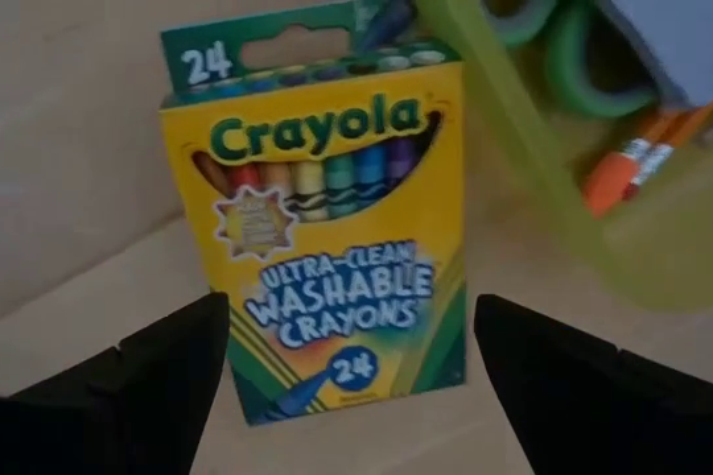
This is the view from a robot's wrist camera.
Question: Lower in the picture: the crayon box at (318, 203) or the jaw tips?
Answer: the jaw tips

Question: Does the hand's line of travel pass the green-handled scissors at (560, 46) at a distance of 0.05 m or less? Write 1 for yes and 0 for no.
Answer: 0

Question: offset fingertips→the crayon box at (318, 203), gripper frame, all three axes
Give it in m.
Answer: 0.010 m left, 0.027 m up, 0.008 m forward

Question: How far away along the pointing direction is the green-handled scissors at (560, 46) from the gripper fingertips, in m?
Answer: about 0.031 m

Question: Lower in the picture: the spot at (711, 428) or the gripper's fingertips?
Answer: the spot at (711, 428)

